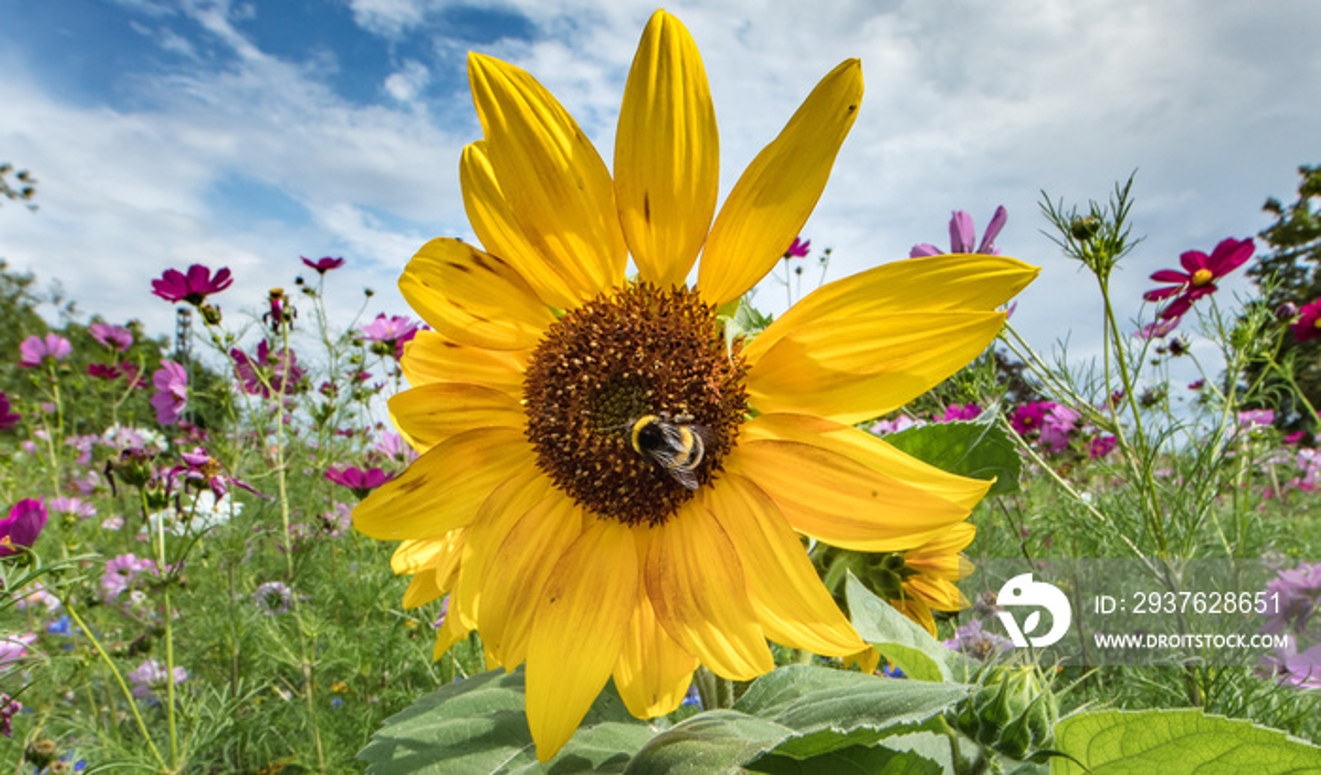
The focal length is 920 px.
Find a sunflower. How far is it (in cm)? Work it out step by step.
Location: (659, 357)
Endpoints: (546, 758), (687, 34)
Size in the image = sqrt((687 - 546)^2 + (758 - 34)^2) = 738 px
Actual size: about 16.2 cm
Depth = focal length * actual size / size in the image = 920 * 16.2 / 738 = 20.2 cm
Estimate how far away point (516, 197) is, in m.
0.21
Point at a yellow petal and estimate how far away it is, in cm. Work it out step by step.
Location: (906, 293)
Endpoints: (744, 349), (1035, 266)
Size in the image = sqrt((1035 - 744)^2 + (349 - 266)^2) = 303 px
Actual size: about 5.8 cm
Depth = focal length * actual size / size in the image = 920 * 5.8 / 303 = 17.6 cm
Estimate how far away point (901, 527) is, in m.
0.17
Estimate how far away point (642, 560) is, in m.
0.21
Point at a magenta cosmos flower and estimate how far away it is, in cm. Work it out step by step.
Location: (1197, 276)
Endpoints: (1148, 300), (1250, 240)
Size in the image = sqrt((1250 - 1148)^2 + (300 - 240)^2) = 118 px
Actual size: about 7.1 cm
Depth = focal length * actual size / size in the image = 920 * 7.1 / 118 = 55.4 cm
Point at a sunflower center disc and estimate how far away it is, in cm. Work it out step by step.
Location: (629, 389)
Endpoints: (576, 500), (687, 289)
Size in the image = sqrt((687 - 576)^2 + (500 - 289)^2) = 238 px
Actual size: about 5.5 cm
Depth = focal length * actual size / size in the image = 920 * 5.5 / 238 = 21.3 cm
